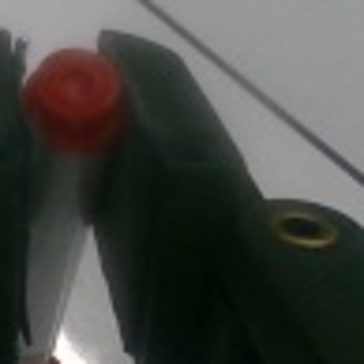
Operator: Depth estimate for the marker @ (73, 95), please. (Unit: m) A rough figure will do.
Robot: approx. 0.09 m
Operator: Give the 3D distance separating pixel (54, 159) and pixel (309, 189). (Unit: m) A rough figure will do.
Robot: approx. 0.16 m
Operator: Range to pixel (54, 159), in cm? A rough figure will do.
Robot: approx. 9 cm
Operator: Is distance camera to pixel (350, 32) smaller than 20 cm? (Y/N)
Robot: N
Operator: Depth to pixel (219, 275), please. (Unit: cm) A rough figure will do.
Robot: approx. 8 cm
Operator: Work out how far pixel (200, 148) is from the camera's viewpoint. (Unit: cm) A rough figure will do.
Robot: approx. 8 cm
